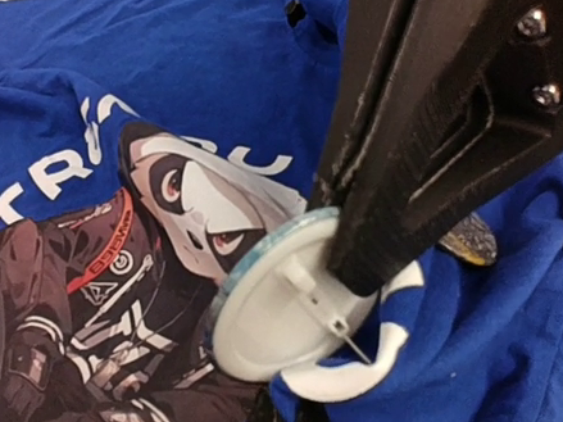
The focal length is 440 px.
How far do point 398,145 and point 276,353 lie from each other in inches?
1.78

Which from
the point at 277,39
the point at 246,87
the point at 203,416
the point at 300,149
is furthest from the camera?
the point at 277,39

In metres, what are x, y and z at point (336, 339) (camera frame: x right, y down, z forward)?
(0.011, 0.027, 0.088)

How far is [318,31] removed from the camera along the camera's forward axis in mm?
262

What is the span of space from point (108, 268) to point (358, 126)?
127 millimetres

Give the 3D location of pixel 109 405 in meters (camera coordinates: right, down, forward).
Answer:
(-0.059, 0.068, 0.134)

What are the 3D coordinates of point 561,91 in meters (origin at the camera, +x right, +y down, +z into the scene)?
(0.062, -0.025, 0.081)

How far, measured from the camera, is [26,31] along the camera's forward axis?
286 millimetres

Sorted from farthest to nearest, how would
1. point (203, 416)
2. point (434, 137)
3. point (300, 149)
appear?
point (300, 149), point (203, 416), point (434, 137)

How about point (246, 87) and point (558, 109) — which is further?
point (246, 87)

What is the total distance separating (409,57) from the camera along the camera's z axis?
2.85 inches

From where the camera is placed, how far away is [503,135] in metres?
0.093

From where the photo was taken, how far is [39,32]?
284 mm

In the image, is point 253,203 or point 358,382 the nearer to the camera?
point 358,382

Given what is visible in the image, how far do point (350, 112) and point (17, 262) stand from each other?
159 mm

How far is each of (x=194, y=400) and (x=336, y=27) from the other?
21.3 centimetres

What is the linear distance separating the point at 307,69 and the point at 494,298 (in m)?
0.168

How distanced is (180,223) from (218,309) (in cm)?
7.9

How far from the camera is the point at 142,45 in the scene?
10.42 inches

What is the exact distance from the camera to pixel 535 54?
0.075m

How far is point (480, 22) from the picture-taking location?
0.063m

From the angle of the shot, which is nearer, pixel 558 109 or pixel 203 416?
pixel 558 109

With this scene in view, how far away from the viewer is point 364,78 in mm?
79
